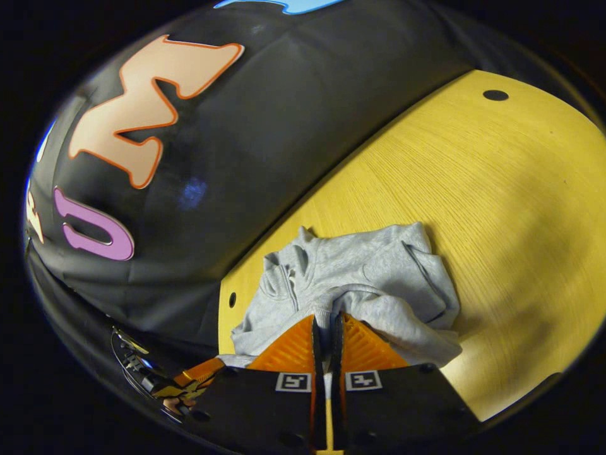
What's the camera depth reading for the spot at <435, 288>? Report lengths in cm.
Answer:
15.5 cm
What distance separates the spot at <463, 122> from the camera? Report lengths in cm.
Answer:
21.0 cm
the depth at the spot at <310, 350>? Report lengths in cm.
Answer:
8.9 cm
What's the range from the camera to the spot at <362, 177>? Report lengths in cm.
Answer:
35.5 cm
